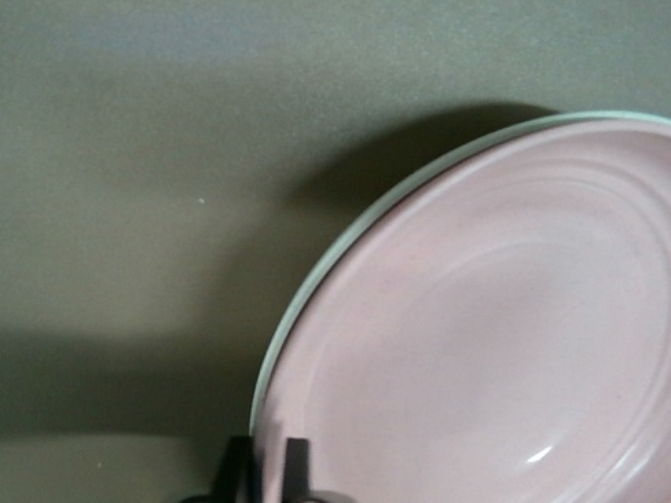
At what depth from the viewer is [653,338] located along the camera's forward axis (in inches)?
7.93

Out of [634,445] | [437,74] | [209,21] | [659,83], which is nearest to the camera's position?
[209,21]

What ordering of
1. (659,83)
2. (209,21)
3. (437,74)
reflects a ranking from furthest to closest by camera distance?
1. (659,83)
2. (437,74)
3. (209,21)

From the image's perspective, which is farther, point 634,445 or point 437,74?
point 634,445

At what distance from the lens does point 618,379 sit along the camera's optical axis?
20.4 centimetres

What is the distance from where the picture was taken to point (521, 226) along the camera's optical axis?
16.7 centimetres

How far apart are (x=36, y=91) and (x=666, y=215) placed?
0.186 metres

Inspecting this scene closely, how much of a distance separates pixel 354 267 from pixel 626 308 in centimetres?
11.1

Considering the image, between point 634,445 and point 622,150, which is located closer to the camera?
point 622,150

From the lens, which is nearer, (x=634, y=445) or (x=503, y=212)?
(x=503, y=212)

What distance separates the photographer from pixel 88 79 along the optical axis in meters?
0.128

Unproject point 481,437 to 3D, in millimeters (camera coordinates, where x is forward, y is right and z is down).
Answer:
(194, 54, 68)

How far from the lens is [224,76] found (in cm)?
13.7

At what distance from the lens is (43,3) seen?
120mm

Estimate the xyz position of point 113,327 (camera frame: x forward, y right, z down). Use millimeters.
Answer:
(151, -65, 22)

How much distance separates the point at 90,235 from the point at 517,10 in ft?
0.434

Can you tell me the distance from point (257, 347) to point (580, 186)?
11.0cm

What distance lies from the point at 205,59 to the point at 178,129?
19 millimetres

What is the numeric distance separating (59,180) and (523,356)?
15.7 cm

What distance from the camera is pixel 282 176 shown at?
150 millimetres

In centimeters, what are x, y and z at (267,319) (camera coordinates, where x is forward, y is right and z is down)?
(16.4, -2.1, 2.1)

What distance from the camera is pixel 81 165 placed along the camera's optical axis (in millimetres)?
134

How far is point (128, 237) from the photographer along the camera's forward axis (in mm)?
144
